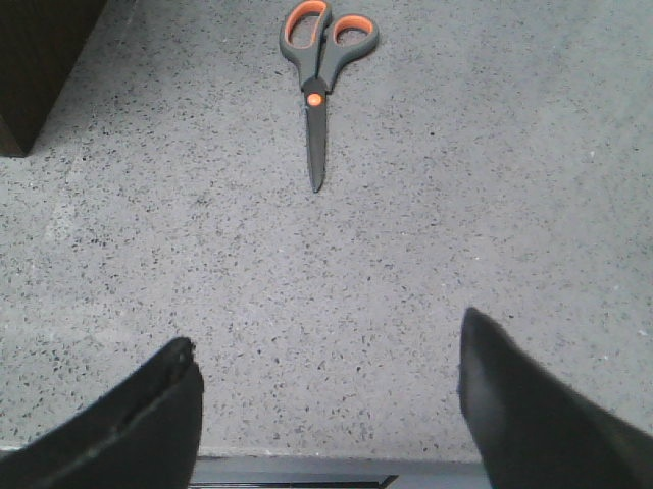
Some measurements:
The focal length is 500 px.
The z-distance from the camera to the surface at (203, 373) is 25.0cm.
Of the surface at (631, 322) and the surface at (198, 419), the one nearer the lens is the surface at (198, 419).
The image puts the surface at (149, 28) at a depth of 40.4cm.
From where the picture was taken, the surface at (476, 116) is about 37.4cm away.
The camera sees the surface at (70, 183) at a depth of 30.9cm.
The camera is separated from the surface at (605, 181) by 34.5cm.
